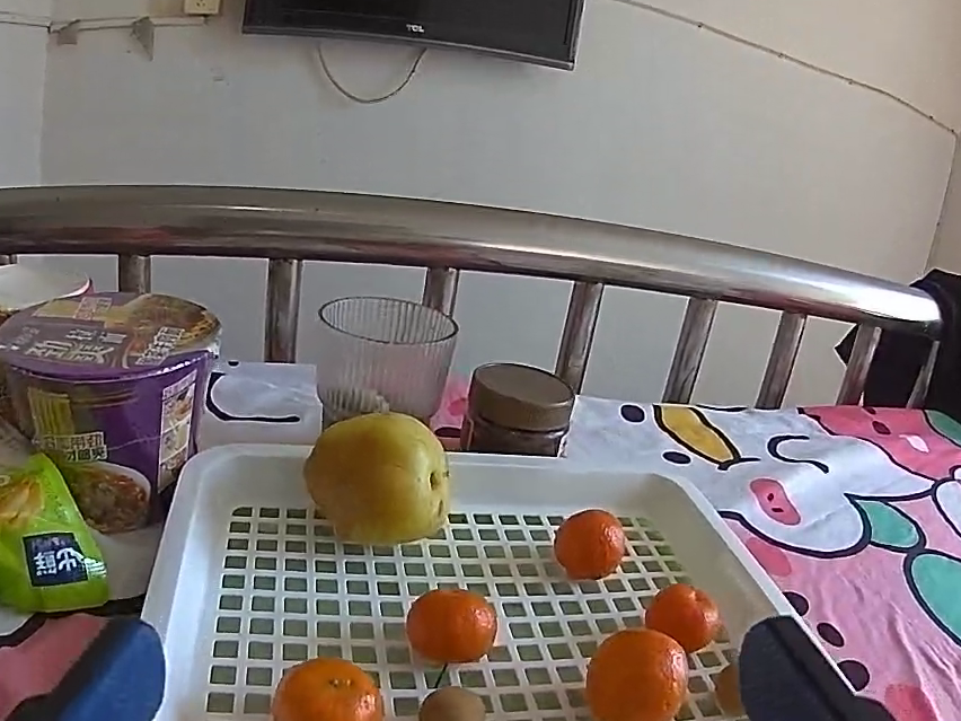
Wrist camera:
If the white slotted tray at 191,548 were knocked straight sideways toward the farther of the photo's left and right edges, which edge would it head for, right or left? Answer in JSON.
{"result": "right"}
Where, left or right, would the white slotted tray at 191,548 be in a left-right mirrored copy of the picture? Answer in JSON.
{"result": "right"}
